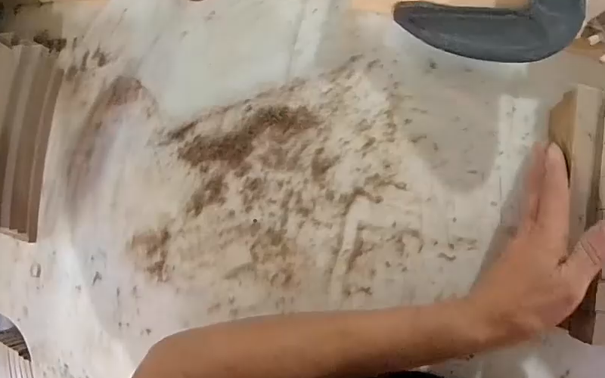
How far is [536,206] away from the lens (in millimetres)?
312

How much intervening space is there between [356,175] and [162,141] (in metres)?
0.188

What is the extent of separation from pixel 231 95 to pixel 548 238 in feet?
0.965

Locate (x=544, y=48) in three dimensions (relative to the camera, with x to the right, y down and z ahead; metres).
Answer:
(0.183, -0.115, 0.319)

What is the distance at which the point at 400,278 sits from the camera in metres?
0.381

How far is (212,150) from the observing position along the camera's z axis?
41.8 cm

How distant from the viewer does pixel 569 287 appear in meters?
0.258

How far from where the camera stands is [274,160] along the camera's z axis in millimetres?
411

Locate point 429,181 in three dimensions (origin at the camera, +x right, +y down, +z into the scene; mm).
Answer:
(108, -7, 386)

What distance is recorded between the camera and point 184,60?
43.1 centimetres

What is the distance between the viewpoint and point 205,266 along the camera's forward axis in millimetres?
407

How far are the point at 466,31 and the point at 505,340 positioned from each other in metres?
0.244

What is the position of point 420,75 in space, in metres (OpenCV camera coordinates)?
(0.100, -0.101, 0.396)

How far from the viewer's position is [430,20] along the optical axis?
1.193 ft

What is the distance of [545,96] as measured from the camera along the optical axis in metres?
0.375
